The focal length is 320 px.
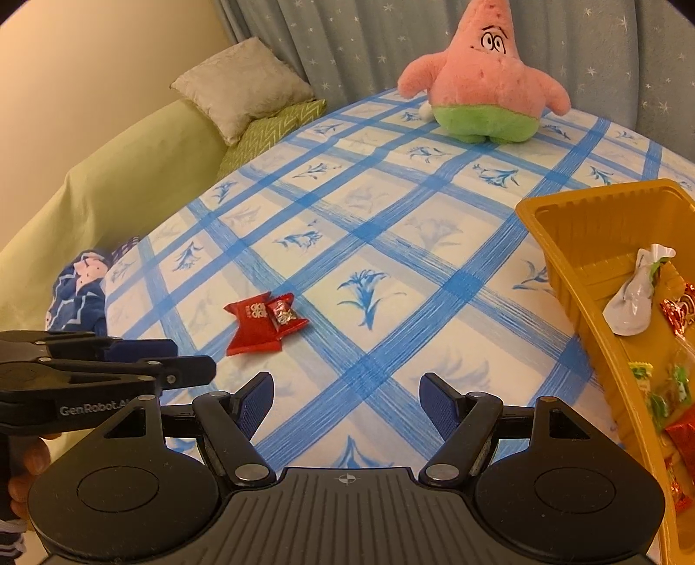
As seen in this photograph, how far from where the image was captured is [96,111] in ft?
2.990

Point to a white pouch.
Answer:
[630,300]

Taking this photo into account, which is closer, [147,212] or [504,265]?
[504,265]

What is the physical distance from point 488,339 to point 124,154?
1.315 m

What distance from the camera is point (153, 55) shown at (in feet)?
3.125

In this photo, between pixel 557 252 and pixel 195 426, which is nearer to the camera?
pixel 195 426

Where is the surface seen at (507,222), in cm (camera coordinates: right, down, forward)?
(16.2, -7.8, 29.2)

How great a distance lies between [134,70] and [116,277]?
123.8 cm

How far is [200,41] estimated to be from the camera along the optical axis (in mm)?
1053

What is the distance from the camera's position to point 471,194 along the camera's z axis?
0.330m

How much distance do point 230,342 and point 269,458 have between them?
0.102m

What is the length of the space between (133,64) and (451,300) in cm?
160.3

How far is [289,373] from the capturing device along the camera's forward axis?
24.8 centimetres

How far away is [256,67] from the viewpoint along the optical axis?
1.004 m

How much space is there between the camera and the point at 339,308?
27.7 centimetres

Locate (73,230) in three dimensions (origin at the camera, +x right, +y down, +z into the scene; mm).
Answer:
(-1039, -268, 899)

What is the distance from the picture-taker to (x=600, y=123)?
397mm

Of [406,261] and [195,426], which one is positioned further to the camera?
[406,261]
